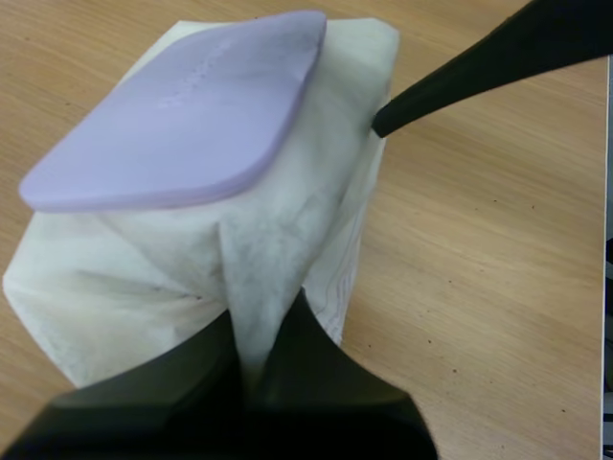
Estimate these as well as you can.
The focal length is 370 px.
Prompt: Point (x=567, y=392): how much farther than point (x=520, y=62)?
Response: Approximately 91 millimeters.

Prompt: Point (x=4, y=121): how much farther than point (x=531, y=432)?
Response: Approximately 50 millimeters.

Prompt: Point (x=502, y=360): how much farther than point (x=350, y=370)?
Response: Approximately 104 millimeters.

Prompt: Please tell me the depth of point (x=51, y=119) as seen from the camera.
Response: Approximately 217 millimeters.

Prompt: How far is point (x=520, y=62) located from point (x=531, y=432)?
Response: Approximately 157 millimeters.

